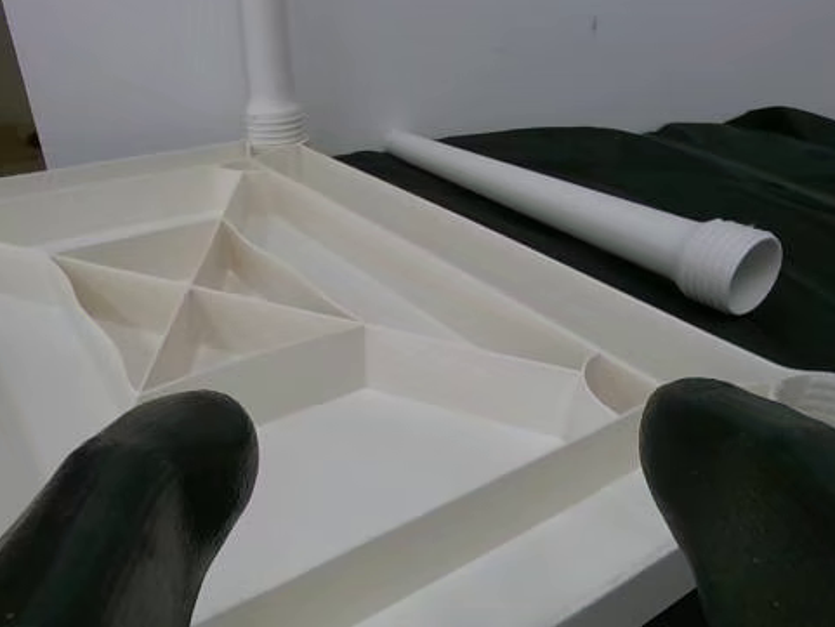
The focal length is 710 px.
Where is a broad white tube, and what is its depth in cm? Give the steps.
Pixel: (276, 120)
Endpoints: (244, 54), (289, 51)
Size in the image = sqrt((289 - 244)^2 + (54 - 51)^2) = 45 px
True size ≈ 3.5 cm
Depth = focal length * true size / size in the image = 710 * 3.5 / 45 = 55.2 cm
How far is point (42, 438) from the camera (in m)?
0.27
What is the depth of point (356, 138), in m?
0.64
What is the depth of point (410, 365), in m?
0.30
